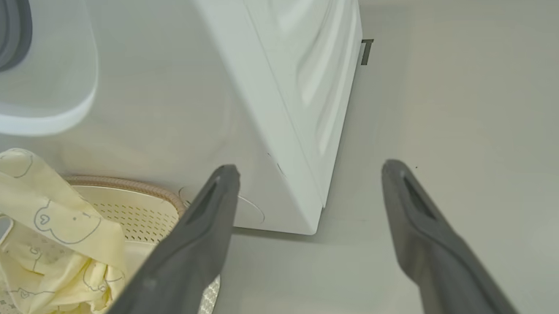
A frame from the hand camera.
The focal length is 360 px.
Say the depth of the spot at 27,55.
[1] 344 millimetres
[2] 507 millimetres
[1] 344 millimetres
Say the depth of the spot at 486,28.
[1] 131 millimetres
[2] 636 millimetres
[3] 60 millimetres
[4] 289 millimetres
[2] 636 millimetres
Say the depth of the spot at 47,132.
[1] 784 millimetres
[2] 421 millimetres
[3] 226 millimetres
[2] 421 millimetres
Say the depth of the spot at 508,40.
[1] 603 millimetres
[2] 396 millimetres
[1] 603 millimetres
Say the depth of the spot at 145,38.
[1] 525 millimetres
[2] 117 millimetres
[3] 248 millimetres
[3] 248 millimetres
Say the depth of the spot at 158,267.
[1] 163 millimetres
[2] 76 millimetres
[2] 76 millimetres
